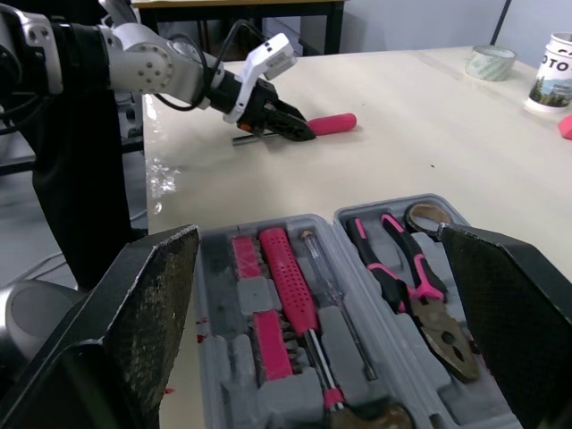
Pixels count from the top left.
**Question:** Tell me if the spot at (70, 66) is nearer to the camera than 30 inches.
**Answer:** Yes

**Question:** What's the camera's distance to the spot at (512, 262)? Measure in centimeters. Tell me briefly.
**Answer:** From the lens, the spot at (512, 262) is about 6.9 centimeters away.

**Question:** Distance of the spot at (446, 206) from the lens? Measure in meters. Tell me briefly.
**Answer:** The z-distance from the camera to the spot at (446, 206) is 0.330 meters.

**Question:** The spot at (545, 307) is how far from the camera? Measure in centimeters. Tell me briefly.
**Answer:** Relative to the camera, the spot at (545, 307) sits at a depth of 6.0 centimeters.

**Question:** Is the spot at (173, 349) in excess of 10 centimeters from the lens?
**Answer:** No

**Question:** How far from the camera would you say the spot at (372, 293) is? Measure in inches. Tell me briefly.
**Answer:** The distance between the lens and the spot at (372, 293) is 10.0 inches.

